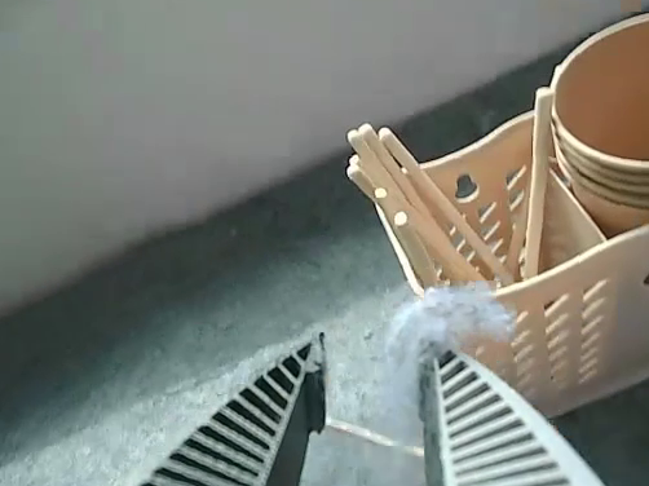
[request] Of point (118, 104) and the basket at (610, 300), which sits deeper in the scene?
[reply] point (118, 104)
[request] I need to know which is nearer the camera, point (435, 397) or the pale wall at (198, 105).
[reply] point (435, 397)
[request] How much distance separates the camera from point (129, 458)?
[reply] 0.400m
